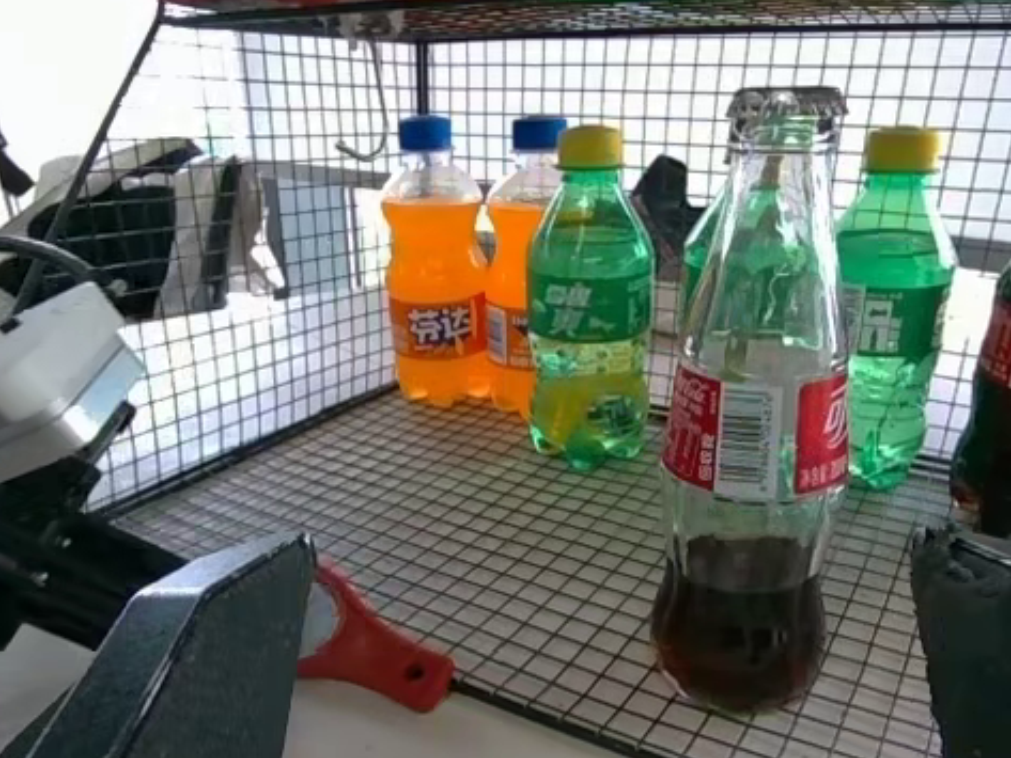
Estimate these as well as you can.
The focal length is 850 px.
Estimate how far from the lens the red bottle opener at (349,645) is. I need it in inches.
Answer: 10.8
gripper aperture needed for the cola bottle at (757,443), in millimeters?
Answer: 48
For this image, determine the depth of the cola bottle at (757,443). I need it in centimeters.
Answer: 23.6
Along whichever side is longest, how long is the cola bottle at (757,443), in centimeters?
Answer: 17.3
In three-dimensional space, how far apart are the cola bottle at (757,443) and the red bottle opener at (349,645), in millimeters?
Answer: 143
